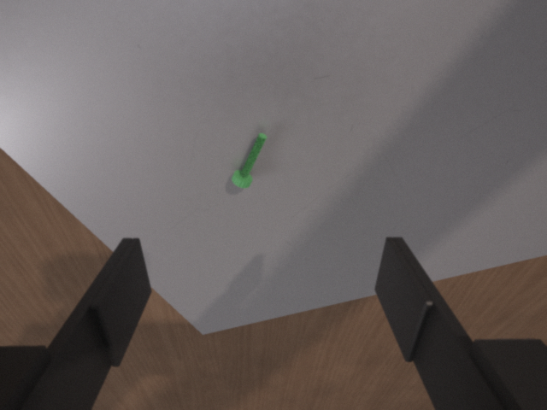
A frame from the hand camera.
the bolt at (x=244, y=174) distance from viewpoint: 14.9 cm
measured depth of the surface at (x=158, y=168): 15.2 cm
measured distance the bolt at (x=244, y=174) to the surface at (x=522, y=248): 18.9 cm
closer: the surface at (x=522, y=248) or the surface at (x=19, y=226): the surface at (x=19, y=226)
